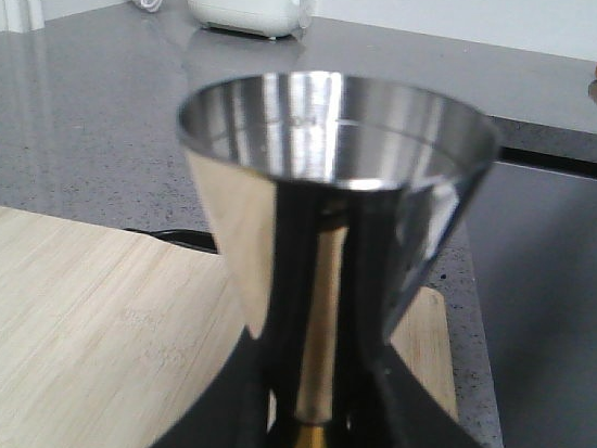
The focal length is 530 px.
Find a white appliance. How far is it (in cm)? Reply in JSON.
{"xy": [269, 7], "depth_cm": 90.2}
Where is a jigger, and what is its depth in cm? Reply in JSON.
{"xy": [320, 234], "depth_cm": 6.7}
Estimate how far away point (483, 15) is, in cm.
119.4
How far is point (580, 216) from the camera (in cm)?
74.9
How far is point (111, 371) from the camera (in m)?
0.225
